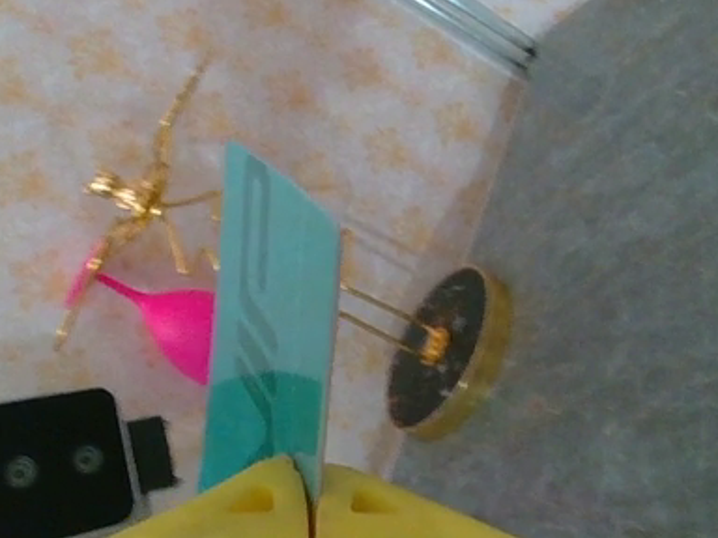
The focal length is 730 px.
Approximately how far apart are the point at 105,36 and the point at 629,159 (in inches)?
19.45

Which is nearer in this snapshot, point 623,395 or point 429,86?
point 623,395

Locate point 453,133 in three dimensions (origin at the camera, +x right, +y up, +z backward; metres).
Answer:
(0.107, 0.155, -0.833)

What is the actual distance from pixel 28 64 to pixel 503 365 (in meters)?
0.51

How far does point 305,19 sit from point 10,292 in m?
0.41

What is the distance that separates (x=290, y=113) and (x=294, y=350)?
2.259 ft

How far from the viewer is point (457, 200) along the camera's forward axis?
2.695 ft

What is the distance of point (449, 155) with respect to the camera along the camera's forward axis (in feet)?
2.72

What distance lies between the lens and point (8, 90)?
0.65 meters

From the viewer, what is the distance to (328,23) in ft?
2.59

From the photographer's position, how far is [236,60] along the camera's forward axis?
2.435ft

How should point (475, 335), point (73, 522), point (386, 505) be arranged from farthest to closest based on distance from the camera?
point (475, 335) → point (73, 522) → point (386, 505)

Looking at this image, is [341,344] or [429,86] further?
[429,86]

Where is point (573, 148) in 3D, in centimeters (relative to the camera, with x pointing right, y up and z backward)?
(18.1, 10.3, -62.6)

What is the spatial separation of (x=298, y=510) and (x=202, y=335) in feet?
1.85

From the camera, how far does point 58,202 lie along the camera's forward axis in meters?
0.66

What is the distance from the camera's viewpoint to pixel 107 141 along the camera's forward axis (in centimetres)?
68.0

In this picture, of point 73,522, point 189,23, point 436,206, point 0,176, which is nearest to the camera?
point 73,522

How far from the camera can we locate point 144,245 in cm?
66.8

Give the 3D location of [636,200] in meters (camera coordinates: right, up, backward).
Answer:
(0.192, 0.048, -0.514)

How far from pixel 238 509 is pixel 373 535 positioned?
0.02 m

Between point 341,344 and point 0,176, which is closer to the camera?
point 0,176

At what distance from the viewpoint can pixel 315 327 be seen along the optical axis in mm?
90
